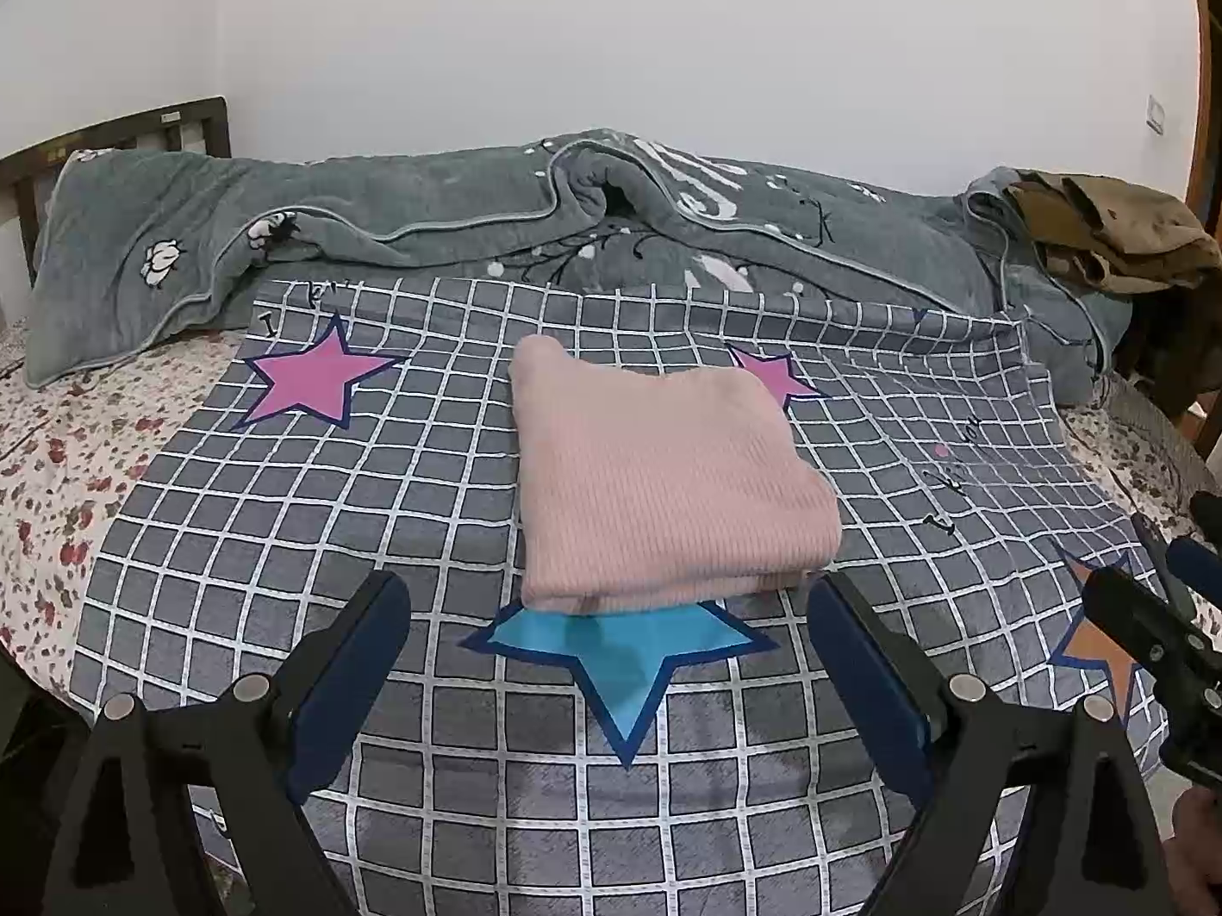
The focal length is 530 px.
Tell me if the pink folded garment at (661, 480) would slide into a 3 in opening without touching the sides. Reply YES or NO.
NO
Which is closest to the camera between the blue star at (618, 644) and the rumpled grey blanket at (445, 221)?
the blue star
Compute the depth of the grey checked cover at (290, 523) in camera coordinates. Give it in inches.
approx. 12.3 in
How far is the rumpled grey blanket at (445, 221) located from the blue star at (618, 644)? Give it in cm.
approx. 51.4 cm
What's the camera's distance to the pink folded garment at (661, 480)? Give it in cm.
approx. 30.5 cm
